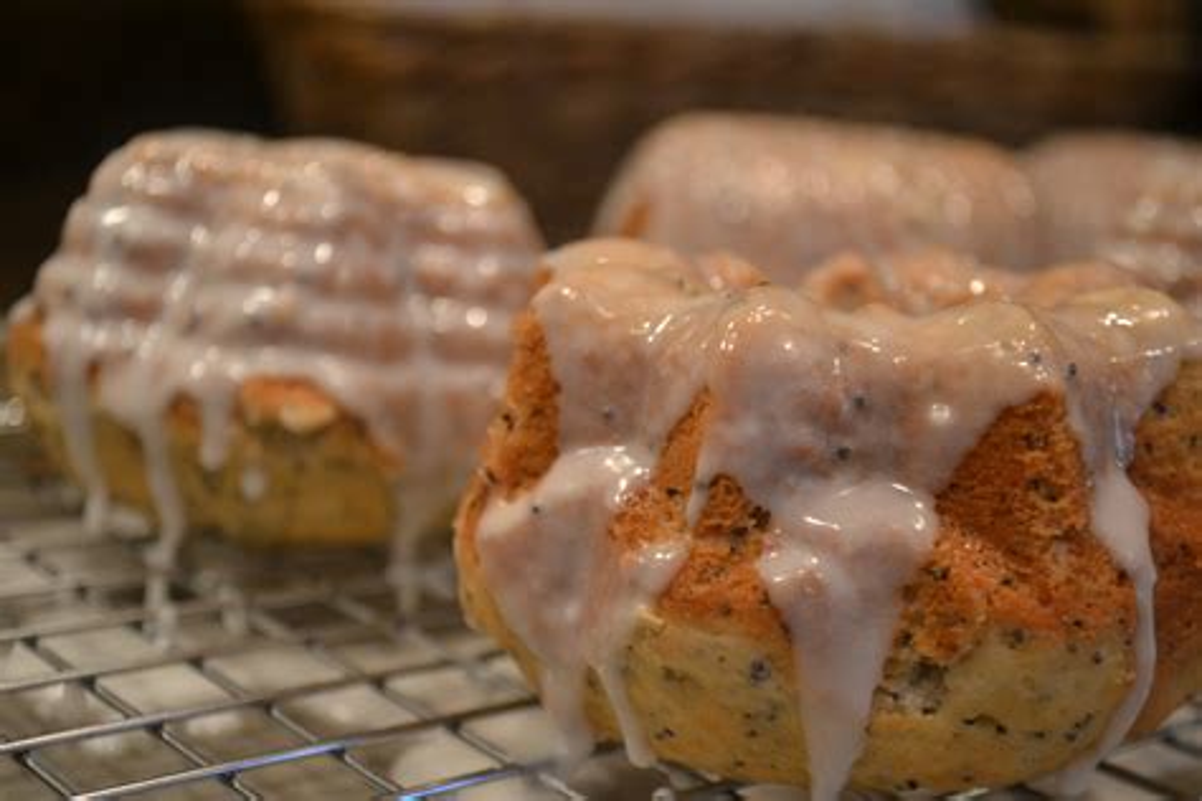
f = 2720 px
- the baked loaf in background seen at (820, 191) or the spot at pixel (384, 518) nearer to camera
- the spot at pixel (384, 518)
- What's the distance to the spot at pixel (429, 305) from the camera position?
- ~0.455 m
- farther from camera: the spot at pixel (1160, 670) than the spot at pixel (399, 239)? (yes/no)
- no
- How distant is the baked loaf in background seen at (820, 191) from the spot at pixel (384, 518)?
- ~0.159 m
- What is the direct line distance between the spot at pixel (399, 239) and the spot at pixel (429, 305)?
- ~0.012 m
